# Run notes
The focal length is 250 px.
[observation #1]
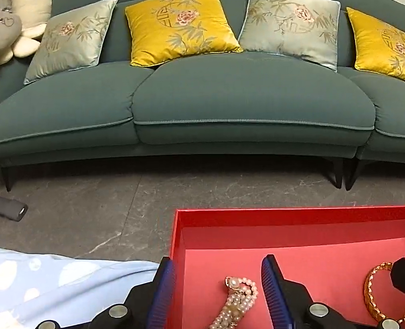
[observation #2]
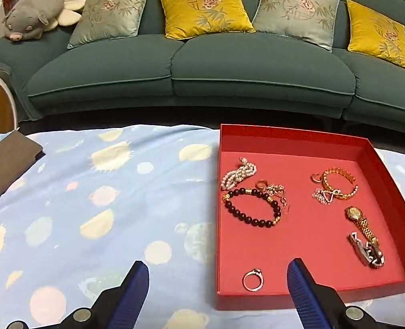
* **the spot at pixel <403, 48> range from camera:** 91.6 cm
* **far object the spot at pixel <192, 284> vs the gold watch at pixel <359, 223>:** the gold watch at pixel <359, 223>
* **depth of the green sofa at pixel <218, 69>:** 84.3 cm
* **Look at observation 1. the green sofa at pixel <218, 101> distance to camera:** 62.3 cm
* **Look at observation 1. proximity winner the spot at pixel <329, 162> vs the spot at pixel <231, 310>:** the spot at pixel <231, 310>
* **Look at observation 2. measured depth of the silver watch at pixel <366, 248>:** 23.1 cm
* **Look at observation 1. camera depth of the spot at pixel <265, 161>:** 98.8 cm
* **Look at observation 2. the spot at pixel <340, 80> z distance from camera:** 80.6 cm
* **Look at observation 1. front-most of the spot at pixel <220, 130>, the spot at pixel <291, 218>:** the spot at pixel <291, 218>
